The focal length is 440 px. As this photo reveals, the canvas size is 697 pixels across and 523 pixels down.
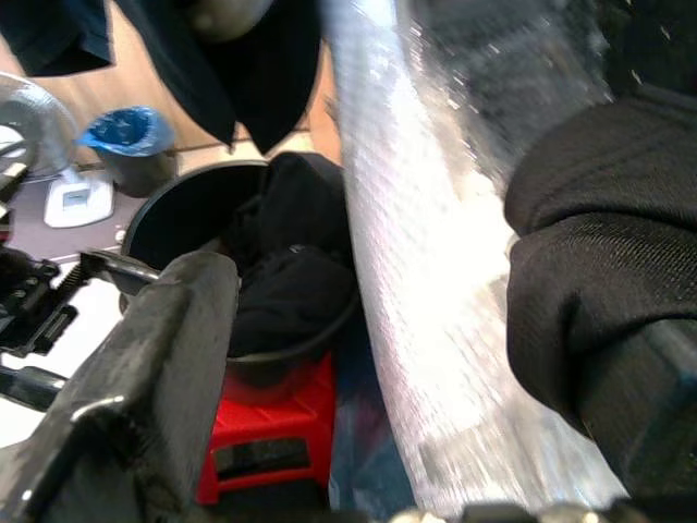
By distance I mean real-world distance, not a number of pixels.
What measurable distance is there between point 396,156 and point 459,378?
9.7 centimetres

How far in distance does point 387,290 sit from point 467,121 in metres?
0.097

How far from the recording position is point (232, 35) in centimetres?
33.4

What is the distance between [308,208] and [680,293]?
42.9 centimetres

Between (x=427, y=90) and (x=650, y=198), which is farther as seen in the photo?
(x=427, y=90)

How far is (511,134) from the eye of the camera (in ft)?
0.533

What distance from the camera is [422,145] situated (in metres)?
0.173

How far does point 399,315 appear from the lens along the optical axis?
0.710ft

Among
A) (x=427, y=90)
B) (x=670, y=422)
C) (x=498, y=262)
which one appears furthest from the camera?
(x=427, y=90)

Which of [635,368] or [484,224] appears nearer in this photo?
[635,368]

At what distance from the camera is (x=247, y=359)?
426mm

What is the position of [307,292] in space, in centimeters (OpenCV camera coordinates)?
(-4.1, 3.3, 43.7)

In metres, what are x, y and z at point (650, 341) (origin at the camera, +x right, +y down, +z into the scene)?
(0.043, 0.012, 0.063)

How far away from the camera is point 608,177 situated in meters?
0.087

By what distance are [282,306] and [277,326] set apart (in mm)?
20

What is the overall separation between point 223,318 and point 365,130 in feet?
0.568

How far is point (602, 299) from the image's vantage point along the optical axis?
70 millimetres

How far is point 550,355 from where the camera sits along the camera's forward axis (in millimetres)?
80

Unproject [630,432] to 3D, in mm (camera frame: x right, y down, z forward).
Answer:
(44, 27, 68)

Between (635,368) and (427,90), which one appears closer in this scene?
(635,368)

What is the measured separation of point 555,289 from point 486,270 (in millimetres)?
54

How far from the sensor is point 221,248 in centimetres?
60.6

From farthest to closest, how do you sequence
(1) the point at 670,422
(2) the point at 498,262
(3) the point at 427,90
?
1. (3) the point at 427,90
2. (2) the point at 498,262
3. (1) the point at 670,422
